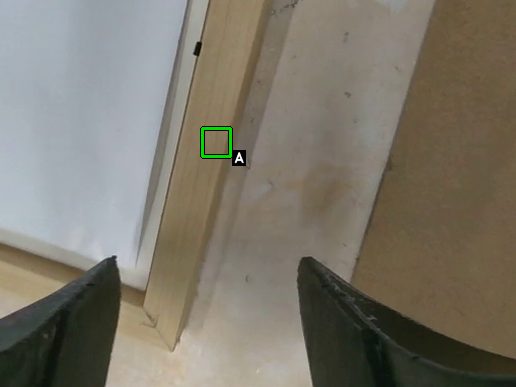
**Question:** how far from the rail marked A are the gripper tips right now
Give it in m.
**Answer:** 0.042

